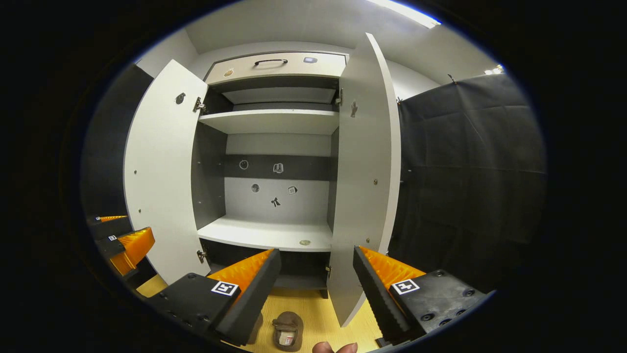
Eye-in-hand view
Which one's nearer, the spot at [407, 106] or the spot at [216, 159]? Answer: spot at [216, 159]
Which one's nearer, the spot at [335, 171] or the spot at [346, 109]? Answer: spot at [346, 109]
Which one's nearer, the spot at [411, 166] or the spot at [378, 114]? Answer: spot at [378, 114]
